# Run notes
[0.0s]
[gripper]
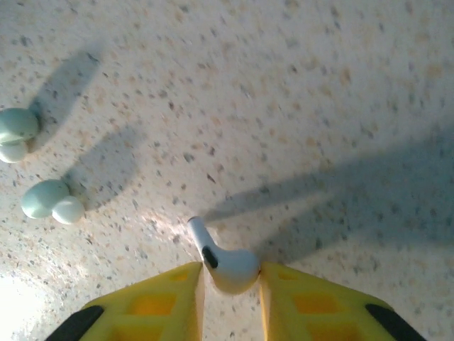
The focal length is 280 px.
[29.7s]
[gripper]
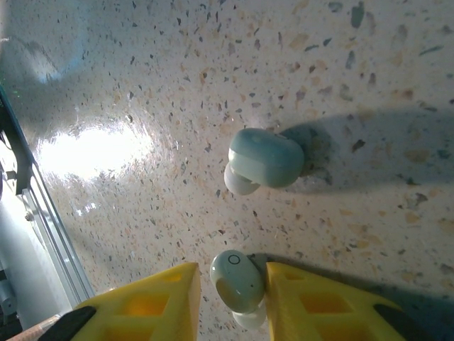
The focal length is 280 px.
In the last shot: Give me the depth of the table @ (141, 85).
Roughly 124 mm
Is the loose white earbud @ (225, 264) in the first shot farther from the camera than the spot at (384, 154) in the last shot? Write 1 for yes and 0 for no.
1
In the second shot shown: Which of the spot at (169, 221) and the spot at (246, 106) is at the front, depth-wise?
The spot at (246, 106)
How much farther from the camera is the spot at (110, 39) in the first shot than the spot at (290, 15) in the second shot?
40 mm
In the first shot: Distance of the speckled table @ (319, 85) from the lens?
Roughly 90 mm
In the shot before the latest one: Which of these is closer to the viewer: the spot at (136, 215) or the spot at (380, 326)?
The spot at (380, 326)
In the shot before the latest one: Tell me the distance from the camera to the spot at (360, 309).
Roughly 61 mm
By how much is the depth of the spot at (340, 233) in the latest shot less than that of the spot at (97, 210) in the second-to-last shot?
49 mm
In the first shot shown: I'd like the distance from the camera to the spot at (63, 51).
Roughly 120 mm
